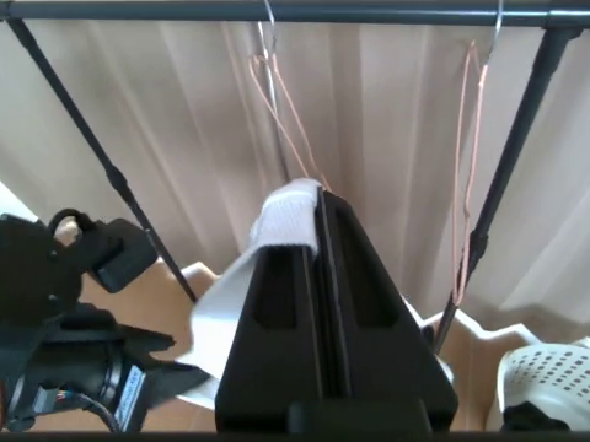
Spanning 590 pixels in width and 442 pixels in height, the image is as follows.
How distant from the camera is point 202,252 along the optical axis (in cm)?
151.1

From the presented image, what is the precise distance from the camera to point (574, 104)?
0.699 meters

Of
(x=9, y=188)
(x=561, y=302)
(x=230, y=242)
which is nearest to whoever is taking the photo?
(x=561, y=302)

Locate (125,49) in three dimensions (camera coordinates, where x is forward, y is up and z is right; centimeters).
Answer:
(84.3, 36.8, -36.1)

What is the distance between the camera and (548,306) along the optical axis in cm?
118.4

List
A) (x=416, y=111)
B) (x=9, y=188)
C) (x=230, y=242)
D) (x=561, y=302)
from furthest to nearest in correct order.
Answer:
(x=9, y=188) > (x=230, y=242) > (x=561, y=302) > (x=416, y=111)

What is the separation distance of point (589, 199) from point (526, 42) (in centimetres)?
39.5

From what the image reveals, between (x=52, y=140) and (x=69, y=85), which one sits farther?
(x=52, y=140)

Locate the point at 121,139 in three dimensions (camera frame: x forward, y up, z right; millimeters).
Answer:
(1109, 230, -488)

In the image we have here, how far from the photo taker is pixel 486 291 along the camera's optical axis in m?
1.237

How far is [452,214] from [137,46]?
31.46 inches

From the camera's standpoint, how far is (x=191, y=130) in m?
0.991

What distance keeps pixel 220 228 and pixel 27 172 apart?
0.807 m

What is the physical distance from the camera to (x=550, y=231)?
36.82 inches

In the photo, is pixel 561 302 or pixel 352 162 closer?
pixel 352 162

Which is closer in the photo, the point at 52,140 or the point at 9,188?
the point at 52,140

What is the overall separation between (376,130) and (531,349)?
692mm

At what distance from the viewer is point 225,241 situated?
139.3cm

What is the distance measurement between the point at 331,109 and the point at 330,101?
0.022 metres

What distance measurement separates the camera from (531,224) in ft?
3.110

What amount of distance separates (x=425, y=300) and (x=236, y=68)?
91.8 cm

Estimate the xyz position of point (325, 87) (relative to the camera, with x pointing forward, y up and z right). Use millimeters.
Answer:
(810, 269, 61)

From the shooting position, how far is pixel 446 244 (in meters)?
1.060
